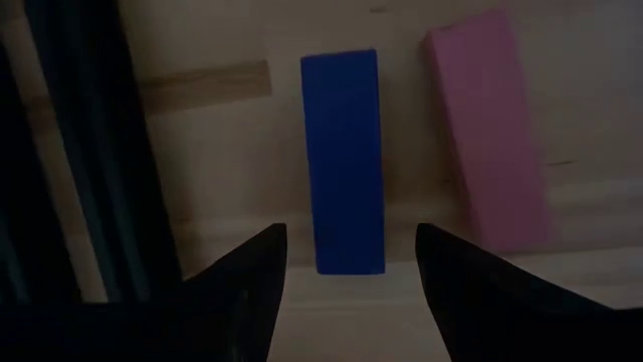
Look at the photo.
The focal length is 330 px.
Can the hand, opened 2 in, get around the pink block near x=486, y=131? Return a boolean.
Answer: True
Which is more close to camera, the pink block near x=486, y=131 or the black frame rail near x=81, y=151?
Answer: The pink block sits closer.
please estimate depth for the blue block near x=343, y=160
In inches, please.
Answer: Close to 4.4 in.
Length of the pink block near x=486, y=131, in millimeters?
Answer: Somewhere around 79 mm.
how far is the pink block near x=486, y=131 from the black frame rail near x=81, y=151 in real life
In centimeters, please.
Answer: The distance is about 15.4 cm.
